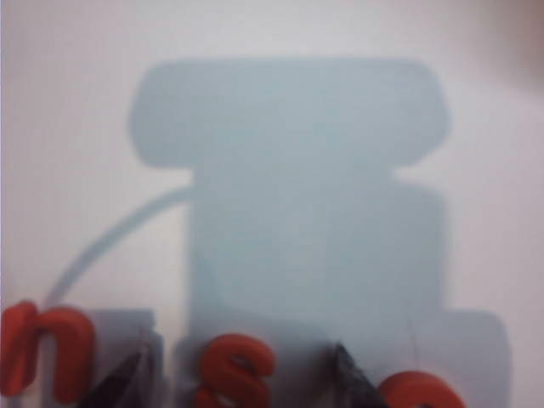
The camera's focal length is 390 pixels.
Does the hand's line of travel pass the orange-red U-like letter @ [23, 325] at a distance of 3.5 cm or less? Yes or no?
no
